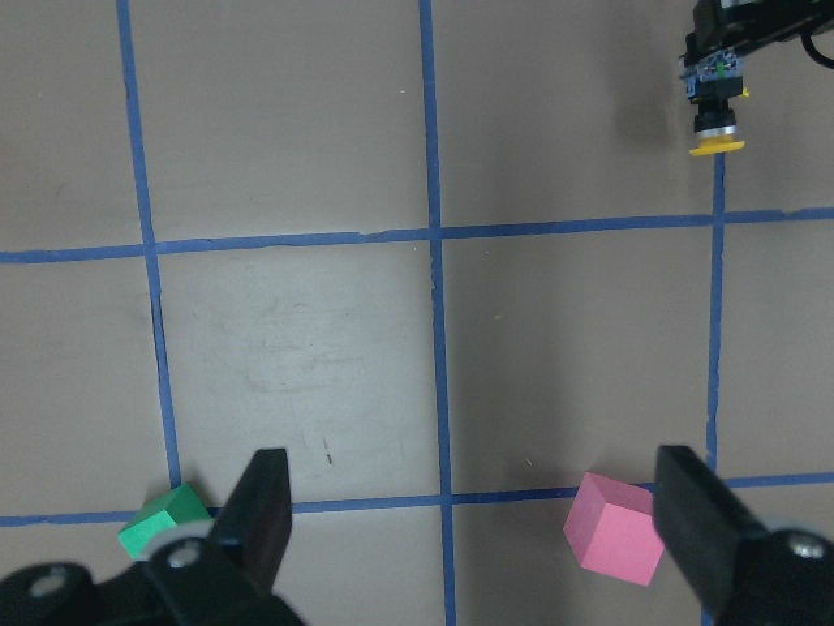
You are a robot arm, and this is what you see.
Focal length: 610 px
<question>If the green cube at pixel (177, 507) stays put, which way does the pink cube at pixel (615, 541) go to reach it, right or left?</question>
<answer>left</answer>
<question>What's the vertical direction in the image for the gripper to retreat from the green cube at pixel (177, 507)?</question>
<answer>up</answer>
